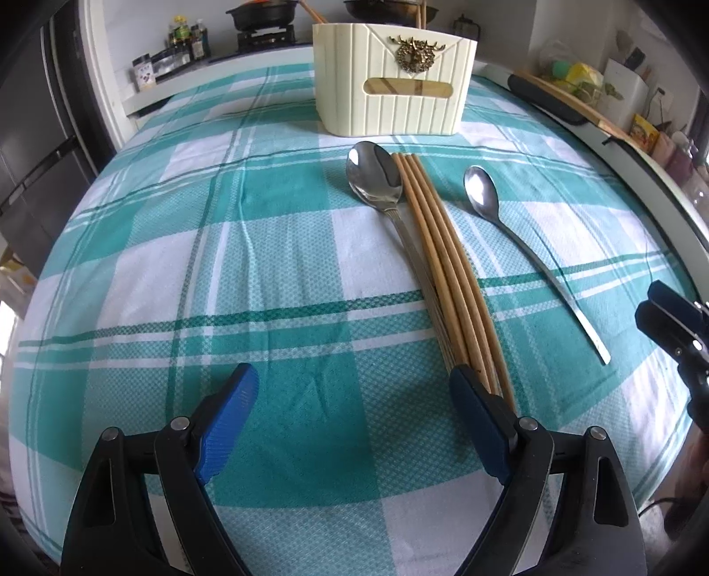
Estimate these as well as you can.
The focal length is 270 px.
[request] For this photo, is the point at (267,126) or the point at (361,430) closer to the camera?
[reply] The point at (361,430).
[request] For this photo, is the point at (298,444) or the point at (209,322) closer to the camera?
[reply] The point at (298,444).
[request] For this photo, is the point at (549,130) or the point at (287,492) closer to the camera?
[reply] The point at (287,492).
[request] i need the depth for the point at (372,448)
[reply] 10.4 centimetres.
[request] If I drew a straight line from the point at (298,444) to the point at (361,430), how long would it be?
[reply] 2.8 centimetres.
